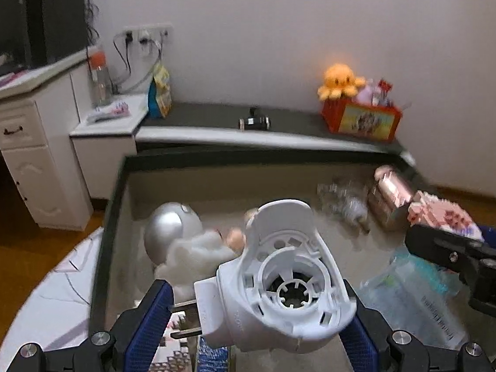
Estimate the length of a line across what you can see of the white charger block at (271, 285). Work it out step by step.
Actual span ≈ 5.4 cm
Opposite edges: (199, 320), (332, 257)
Apparent span = sqrt((332 - 199)^2 + (320 - 257)^2) = 147 px
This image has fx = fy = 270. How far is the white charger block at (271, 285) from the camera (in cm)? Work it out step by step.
Distance from the camera = focal length * actual span / apparent span = 270 * 5.4 / 147 = 9.9 cm
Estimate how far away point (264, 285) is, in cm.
9.6
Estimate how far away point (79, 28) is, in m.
0.80
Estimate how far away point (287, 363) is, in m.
0.15
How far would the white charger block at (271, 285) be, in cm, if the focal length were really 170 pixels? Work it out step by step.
Distance from the camera = focal length * actual span / apparent span = 170 * 5.4 / 147 = 6.2 cm
